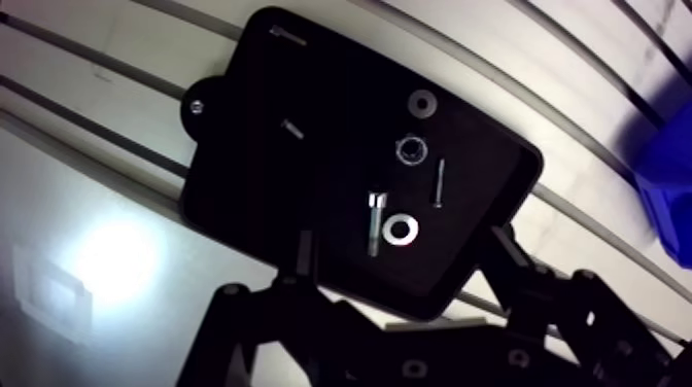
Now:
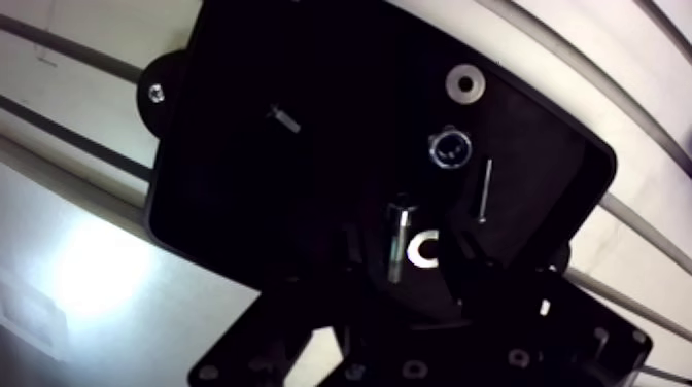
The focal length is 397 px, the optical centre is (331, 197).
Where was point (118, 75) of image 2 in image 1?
[165, 93]
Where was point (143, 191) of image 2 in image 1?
[179, 186]
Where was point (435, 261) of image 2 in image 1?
[404, 240]
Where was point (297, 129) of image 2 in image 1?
[301, 136]
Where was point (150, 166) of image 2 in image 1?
[187, 165]
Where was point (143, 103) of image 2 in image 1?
[185, 115]
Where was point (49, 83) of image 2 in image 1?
[103, 95]
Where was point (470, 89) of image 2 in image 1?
[425, 107]
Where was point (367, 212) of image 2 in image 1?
[351, 200]
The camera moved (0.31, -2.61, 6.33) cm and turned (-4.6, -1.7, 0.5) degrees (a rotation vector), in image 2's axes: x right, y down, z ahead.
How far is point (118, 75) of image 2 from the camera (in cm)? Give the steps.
Same point in image 1: (165, 93)
Lens distortion: too large to triangulate
Depth ≈ 17.2 cm
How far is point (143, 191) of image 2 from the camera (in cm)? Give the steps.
Same point in image 1: (179, 186)
Lens distortion: too large to triangulate
Depth ≈ 20.1 cm
